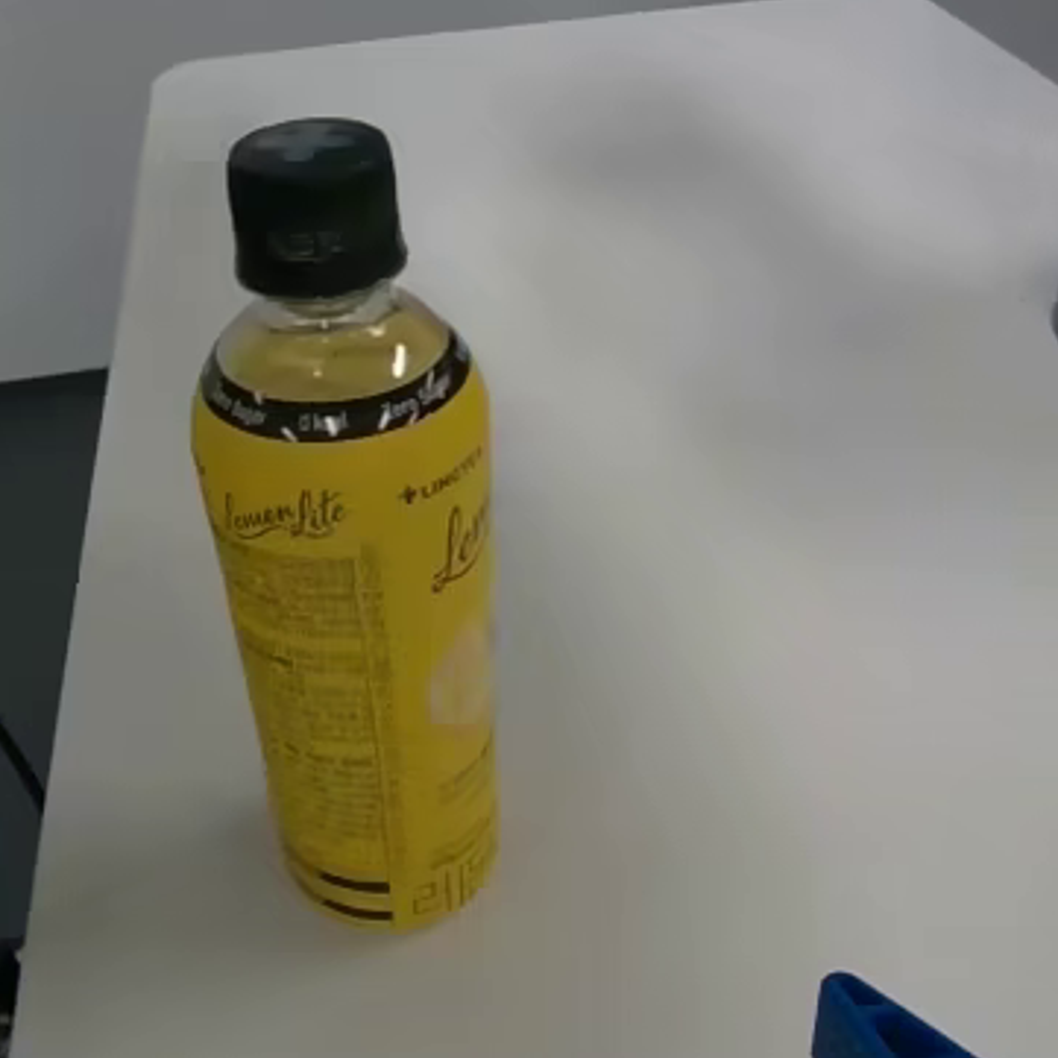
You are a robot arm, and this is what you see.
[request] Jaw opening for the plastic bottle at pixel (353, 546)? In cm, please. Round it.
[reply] about 6 cm
